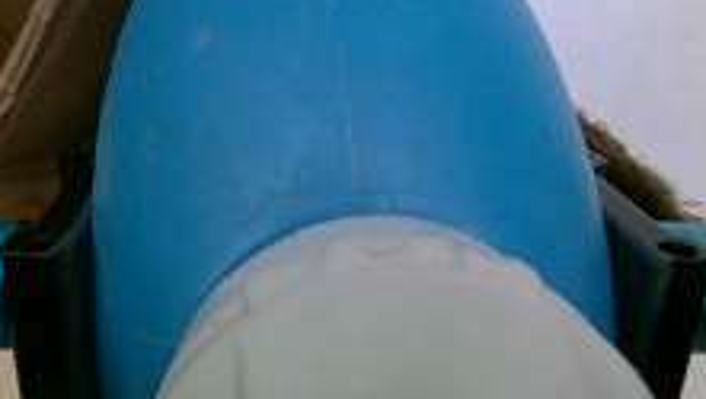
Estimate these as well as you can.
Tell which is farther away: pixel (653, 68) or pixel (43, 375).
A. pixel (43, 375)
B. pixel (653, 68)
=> B. pixel (653, 68)
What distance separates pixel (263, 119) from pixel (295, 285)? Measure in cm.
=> 2.4 centimetres.
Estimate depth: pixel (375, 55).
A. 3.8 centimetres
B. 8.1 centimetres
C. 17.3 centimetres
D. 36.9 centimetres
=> B. 8.1 centimetres
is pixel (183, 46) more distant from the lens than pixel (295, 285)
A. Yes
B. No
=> A. Yes
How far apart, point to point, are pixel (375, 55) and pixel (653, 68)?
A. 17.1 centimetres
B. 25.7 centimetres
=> B. 25.7 centimetres
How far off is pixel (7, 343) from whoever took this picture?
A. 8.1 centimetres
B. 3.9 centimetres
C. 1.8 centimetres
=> A. 8.1 centimetres
